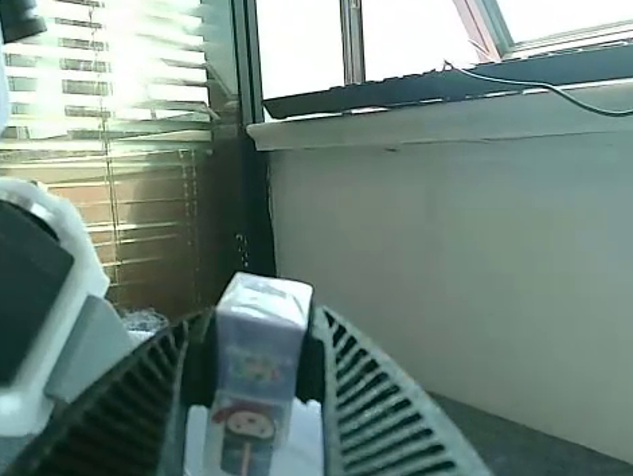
Prompt: How far off is the eraser at (253,390) from whoever took this picture?
A) 64 millimetres B) 121 millimetres
Response: B) 121 millimetres

Prompt: I want to know how far the surface at (260,240) is from the camera.
A) 1310 millimetres B) 449 millimetres C) 767 millimetres
Response: C) 767 millimetres

Prompt: Not the pixel distance, the real one: how far is the eraser at (253,390) from the surface at (6,270)?
A) 61 millimetres B) 32 millimetres
Response: A) 61 millimetres

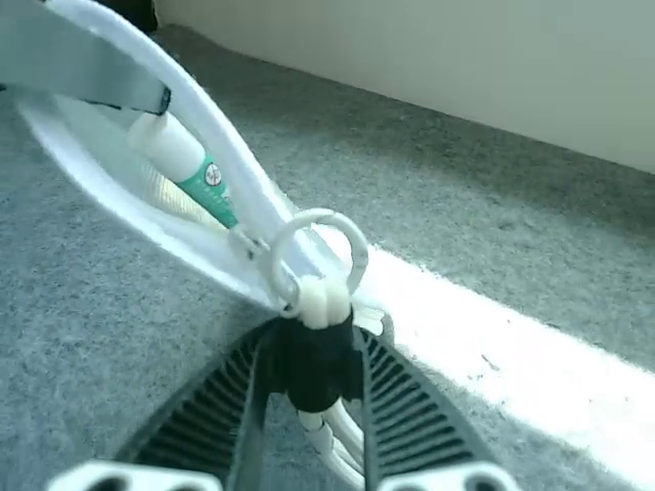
Prompt: How far off is the surface at (423,72) from whoever took this picture?
A) 895 millimetres B) 495 millimetres
Response: B) 495 millimetres

Prompt: I want to know how far the surface at (471,452) is from the camera.
A) 39 millimetres B) 82 millimetres
Response: B) 82 millimetres

Prompt: Not the pixel distance, the real one: how far is the surface at (101,388) from the surface at (238,393)?
A) 214 millimetres B) 148 millimetres
Response: A) 214 millimetres

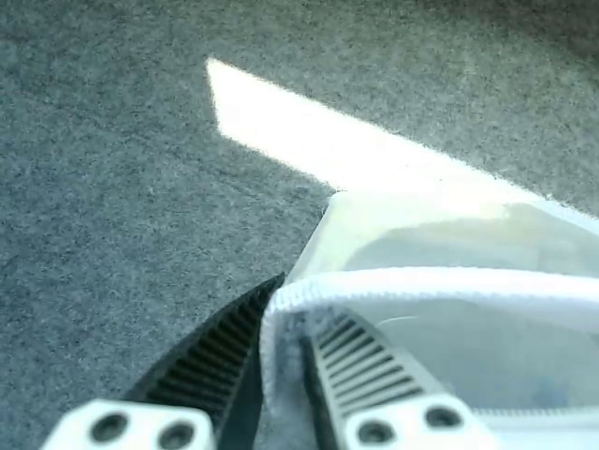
Prompt: How far off is the surface at (499,144) from whoever took this picture?
A) 721 millimetres B) 205 millimetres C) 474 millimetres D) 312 millimetres
Response: D) 312 millimetres

Prompt: I want to know how far the surface at (576,168) is from the camera.
A) 209 millimetres B) 140 millimetres C) 95 millimetres D) 310 millimetres
Response: D) 310 millimetres

Prompt: Not the pixel distance, the real one: how far is the surface at (72,363) from the surface at (32,127)?
A) 499 millimetres B) 288 millimetres C) 166 millimetres
Response: C) 166 millimetres

